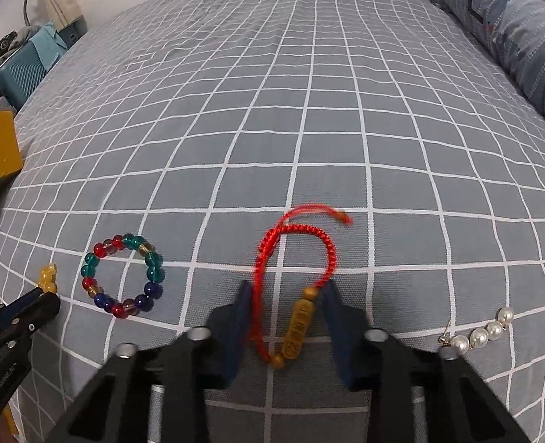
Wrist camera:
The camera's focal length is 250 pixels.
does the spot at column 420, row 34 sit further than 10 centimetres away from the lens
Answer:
Yes
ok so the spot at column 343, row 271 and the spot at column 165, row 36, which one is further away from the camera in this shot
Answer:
The spot at column 165, row 36
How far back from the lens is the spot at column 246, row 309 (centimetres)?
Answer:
9.6 centimetres
